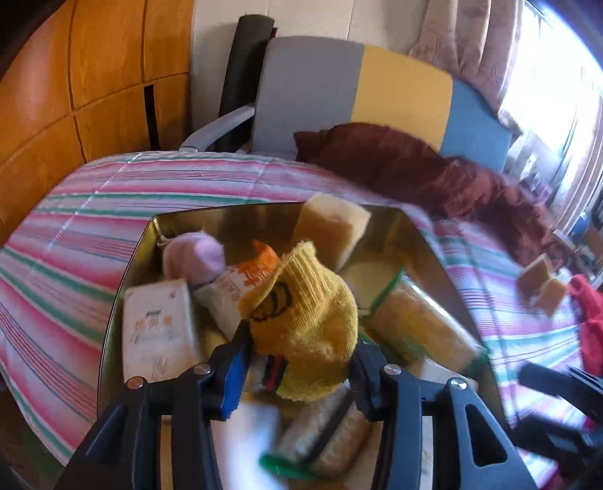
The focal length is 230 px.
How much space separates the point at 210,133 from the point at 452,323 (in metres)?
0.69

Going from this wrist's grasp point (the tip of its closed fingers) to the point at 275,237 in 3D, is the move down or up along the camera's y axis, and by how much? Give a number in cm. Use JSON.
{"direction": "up", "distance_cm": 6.2}

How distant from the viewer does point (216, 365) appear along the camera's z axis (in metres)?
0.08

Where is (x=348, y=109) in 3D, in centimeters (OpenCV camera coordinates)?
(19.7, -57.9, 71.5)

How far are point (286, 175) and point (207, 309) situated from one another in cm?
27.2

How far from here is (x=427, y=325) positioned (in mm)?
151

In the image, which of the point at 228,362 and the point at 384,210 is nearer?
the point at 228,362

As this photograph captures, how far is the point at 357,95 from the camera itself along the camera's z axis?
0.68m

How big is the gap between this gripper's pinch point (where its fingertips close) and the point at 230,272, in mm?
60

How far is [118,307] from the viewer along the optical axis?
13.3cm

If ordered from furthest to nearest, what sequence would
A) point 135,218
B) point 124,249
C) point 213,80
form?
point 213,80 → point 135,218 → point 124,249

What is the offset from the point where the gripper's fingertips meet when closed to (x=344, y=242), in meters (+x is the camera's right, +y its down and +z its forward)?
(0.042, -0.053, 0.069)

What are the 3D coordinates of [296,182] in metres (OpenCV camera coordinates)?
(0.000, -0.126, 0.348)

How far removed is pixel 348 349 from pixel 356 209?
14.4cm

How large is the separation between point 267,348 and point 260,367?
0.43 inches

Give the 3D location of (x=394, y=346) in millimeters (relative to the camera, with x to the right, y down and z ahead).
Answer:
(81, 68, 170)

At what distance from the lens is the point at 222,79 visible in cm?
89.2

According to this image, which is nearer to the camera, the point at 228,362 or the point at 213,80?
the point at 228,362

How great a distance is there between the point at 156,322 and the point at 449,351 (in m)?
0.21

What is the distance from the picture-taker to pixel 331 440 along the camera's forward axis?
0.361ft

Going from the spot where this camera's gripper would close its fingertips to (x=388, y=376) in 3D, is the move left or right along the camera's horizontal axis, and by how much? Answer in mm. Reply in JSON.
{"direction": "right", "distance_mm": 33}

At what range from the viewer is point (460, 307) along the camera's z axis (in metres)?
0.16

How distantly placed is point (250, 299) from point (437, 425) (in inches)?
3.71

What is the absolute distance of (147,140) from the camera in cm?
79.2

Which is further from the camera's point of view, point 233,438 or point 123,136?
point 123,136

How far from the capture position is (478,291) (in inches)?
9.64

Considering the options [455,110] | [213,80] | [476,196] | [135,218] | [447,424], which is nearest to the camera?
[447,424]
